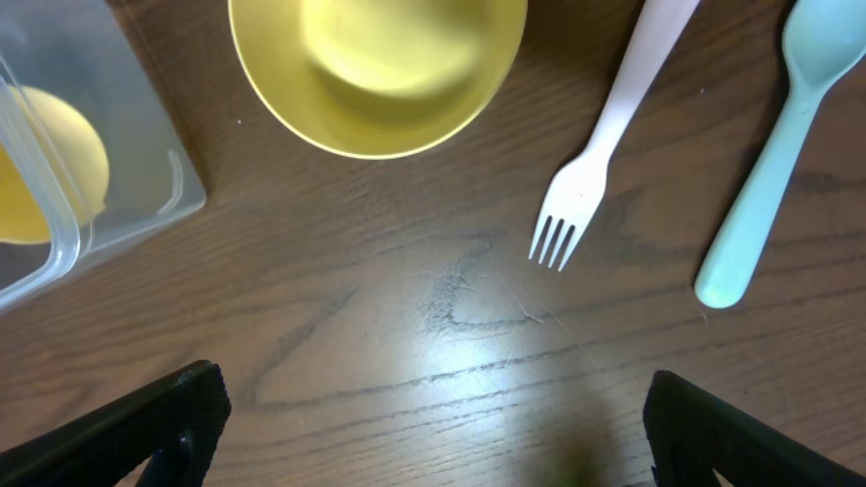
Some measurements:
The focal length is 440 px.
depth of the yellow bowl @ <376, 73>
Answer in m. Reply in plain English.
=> Roughly 0.217 meters from the viewpoint.
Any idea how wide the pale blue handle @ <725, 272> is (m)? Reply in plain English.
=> 0.018 meters
